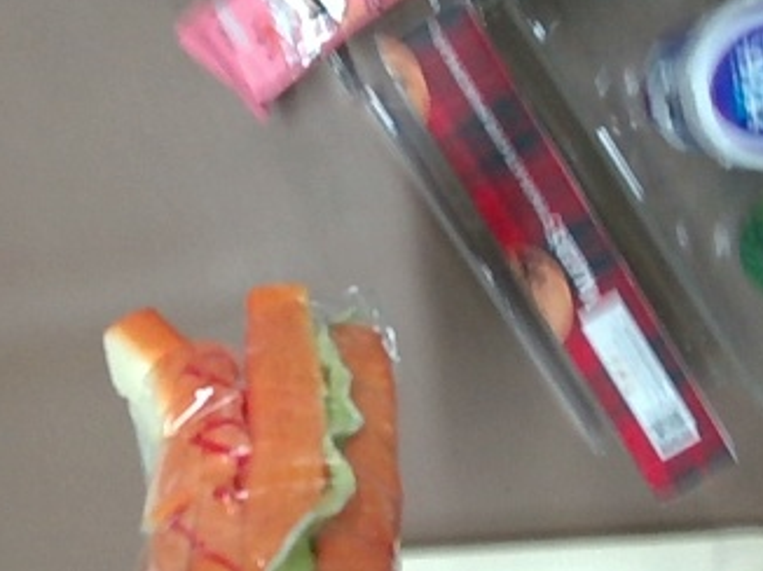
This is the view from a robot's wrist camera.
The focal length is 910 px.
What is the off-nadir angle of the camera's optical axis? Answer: 13 degrees
